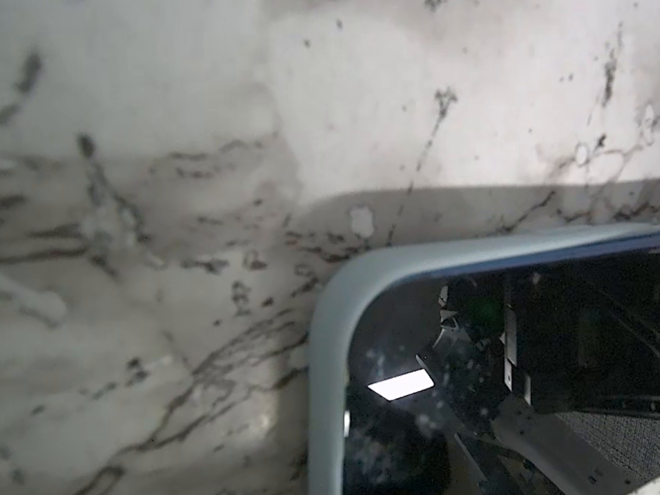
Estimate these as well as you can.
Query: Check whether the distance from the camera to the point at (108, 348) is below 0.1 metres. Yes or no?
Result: yes
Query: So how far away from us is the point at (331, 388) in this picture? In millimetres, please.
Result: 79 millimetres
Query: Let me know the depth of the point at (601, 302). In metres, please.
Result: 0.103 metres
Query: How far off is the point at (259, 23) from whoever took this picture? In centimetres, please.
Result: 7.4 centimetres
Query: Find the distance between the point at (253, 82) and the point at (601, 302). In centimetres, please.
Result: 8.2 centimetres
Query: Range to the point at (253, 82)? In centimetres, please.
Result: 7.5 centimetres
